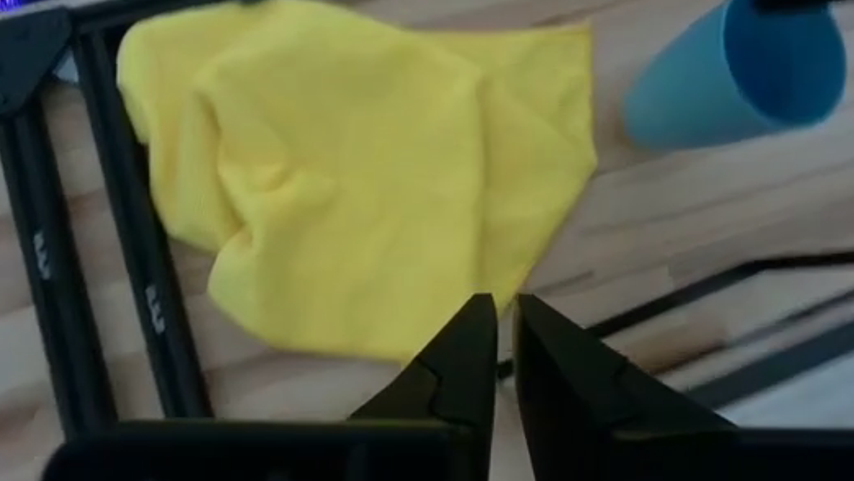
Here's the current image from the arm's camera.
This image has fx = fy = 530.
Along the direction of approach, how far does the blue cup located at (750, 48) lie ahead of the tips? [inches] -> 8 in
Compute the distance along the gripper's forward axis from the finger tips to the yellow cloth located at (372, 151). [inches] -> 10 in
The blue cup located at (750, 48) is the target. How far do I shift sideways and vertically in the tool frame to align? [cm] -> 15 cm to the right and 5 cm up
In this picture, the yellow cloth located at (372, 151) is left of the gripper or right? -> left
